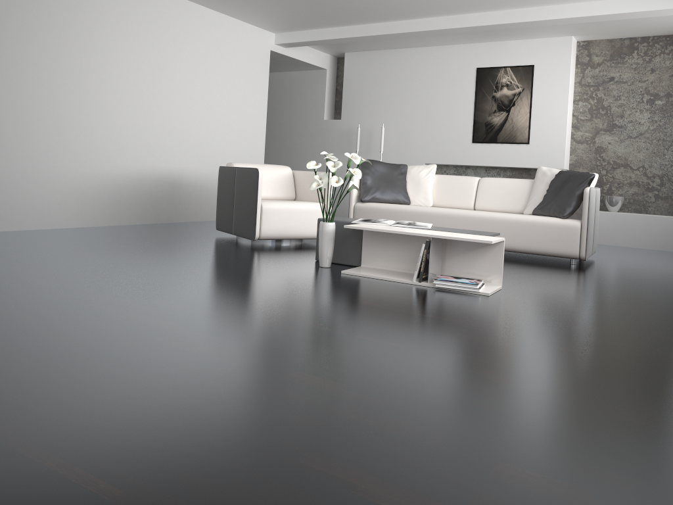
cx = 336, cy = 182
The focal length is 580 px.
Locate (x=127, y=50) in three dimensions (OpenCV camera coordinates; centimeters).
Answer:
(-211, -134, 586)

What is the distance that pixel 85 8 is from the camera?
5.44m

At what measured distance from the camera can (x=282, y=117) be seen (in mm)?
9407

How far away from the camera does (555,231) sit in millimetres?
4860

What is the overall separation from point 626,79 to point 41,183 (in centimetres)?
654

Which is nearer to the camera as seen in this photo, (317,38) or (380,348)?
(380,348)

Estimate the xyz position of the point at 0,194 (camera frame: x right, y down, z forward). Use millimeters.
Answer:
(-2825, 95, 4872)

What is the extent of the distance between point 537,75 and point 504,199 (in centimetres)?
240

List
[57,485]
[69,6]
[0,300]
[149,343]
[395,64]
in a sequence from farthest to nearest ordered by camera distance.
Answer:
[395,64] > [69,6] > [0,300] > [149,343] > [57,485]

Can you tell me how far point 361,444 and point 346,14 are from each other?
5914 mm

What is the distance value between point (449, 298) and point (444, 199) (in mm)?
2829

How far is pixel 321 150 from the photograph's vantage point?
898 cm

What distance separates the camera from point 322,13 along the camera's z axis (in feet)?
22.0

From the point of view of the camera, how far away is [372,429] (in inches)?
58.0

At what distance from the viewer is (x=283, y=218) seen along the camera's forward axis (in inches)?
195

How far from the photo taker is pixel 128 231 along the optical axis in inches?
212

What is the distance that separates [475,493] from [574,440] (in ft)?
1.39

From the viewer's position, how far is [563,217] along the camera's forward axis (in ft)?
16.0

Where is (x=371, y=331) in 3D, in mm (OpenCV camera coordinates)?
(146, 616, 2398)

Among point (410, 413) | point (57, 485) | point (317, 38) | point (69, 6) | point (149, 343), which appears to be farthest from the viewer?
point (317, 38)

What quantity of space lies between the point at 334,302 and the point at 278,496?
1777mm

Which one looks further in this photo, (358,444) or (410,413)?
(410,413)

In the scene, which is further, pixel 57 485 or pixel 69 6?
pixel 69 6
